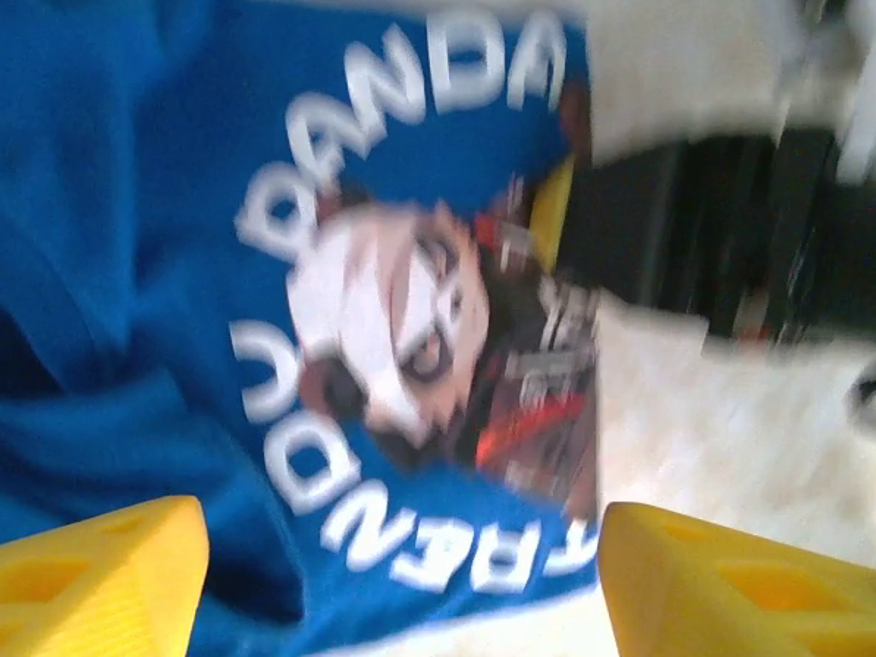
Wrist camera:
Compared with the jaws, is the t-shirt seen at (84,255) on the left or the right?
Left, I think.

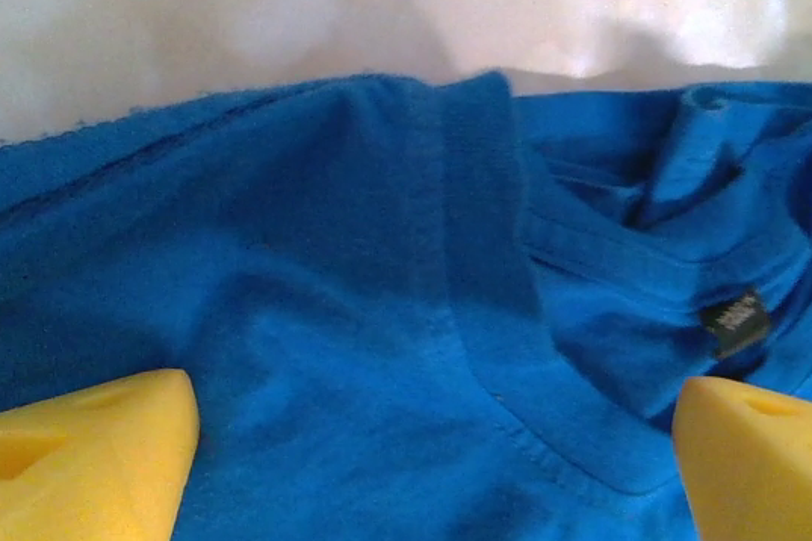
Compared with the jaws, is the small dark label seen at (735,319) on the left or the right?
Right, I think.

